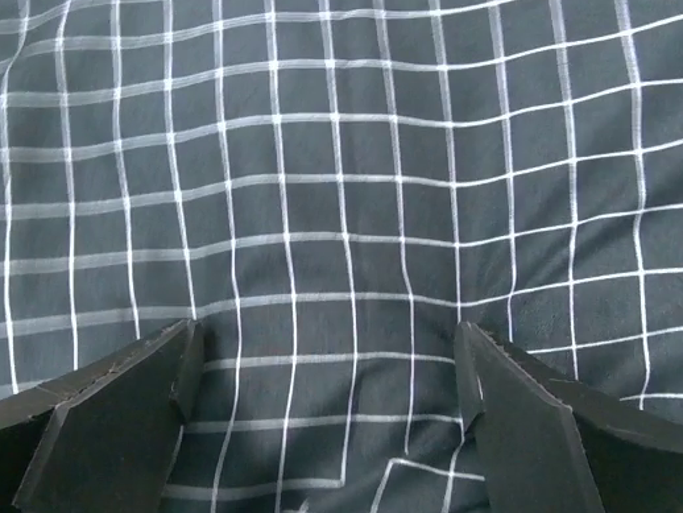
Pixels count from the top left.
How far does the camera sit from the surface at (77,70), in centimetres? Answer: Approx. 17.6 cm
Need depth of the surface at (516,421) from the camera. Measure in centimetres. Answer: Approx. 10.1 cm
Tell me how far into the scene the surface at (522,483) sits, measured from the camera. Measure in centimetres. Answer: Approx. 9.7 cm
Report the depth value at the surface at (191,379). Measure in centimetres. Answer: Approx. 14.2 cm
